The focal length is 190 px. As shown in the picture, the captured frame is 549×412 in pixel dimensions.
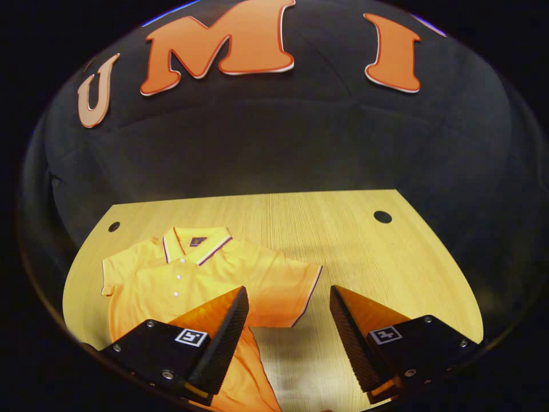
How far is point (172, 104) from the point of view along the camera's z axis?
1.008 ft

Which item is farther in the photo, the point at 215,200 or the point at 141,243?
the point at 215,200

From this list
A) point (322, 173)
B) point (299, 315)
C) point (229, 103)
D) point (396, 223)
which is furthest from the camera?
point (322, 173)

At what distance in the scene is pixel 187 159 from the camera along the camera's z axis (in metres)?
0.423

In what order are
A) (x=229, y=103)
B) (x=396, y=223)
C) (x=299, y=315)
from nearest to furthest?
(x=299, y=315) < (x=229, y=103) < (x=396, y=223)

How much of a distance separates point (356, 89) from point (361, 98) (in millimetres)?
26

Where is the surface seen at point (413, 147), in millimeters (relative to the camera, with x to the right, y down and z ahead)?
(398, -198, 390)

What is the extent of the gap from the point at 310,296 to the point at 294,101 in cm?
42.5

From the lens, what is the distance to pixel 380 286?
0.850 ft

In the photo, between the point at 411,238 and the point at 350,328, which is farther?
the point at 411,238

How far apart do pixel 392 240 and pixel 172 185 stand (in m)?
0.600

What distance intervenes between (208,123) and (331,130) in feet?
0.929

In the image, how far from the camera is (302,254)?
339mm

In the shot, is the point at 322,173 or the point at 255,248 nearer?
the point at 255,248

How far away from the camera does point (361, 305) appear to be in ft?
0.314

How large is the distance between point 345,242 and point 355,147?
268mm

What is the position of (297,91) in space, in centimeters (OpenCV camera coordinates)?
(4.3, -27.0, 31.0)

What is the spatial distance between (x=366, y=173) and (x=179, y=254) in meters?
0.525

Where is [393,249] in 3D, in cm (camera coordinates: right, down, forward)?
(25.5, 10.5, 32.4)

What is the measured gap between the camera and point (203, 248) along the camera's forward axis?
0.336m

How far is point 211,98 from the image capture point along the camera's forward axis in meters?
0.312

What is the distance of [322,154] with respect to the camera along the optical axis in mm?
429

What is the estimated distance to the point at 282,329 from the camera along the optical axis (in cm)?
21.6
